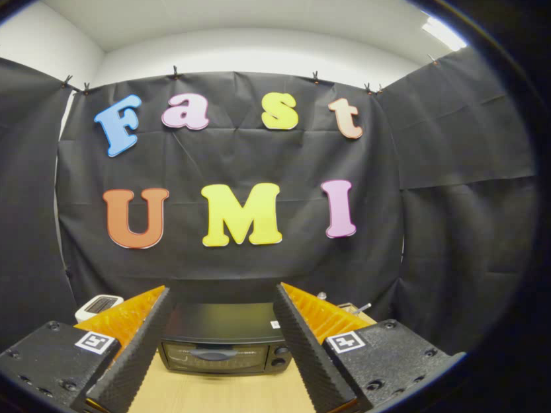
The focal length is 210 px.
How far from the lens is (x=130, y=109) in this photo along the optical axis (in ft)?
2.55

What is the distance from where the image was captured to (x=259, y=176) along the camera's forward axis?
965 millimetres

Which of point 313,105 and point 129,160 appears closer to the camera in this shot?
point 129,160

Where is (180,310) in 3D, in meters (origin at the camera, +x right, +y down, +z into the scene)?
(-0.269, 0.369, 0.526)

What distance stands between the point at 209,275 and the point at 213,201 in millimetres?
372

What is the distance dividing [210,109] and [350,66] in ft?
4.21

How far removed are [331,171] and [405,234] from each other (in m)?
0.64

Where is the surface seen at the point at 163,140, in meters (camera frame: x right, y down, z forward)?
(-0.501, -0.357, 0.835)

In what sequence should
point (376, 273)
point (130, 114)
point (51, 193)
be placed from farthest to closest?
point (376, 273) > point (130, 114) > point (51, 193)

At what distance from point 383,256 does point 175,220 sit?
1100 mm

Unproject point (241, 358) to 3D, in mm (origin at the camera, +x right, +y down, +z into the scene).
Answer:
(-50, 408, 368)

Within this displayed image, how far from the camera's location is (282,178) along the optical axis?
998mm

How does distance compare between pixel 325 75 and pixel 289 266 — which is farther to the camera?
pixel 325 75

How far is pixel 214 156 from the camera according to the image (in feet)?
2.97

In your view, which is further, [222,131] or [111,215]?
[222,131]

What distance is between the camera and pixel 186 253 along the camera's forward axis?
831 millimetres

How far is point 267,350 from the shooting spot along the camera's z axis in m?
0.38

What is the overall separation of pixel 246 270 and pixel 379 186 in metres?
0.87

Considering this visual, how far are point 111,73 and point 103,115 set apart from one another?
60.6 centimetres

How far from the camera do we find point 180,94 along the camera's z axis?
865 millimetres

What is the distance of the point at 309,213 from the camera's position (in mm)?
1002

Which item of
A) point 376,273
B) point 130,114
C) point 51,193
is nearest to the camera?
point 51,193

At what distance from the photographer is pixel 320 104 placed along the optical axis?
108.8cm
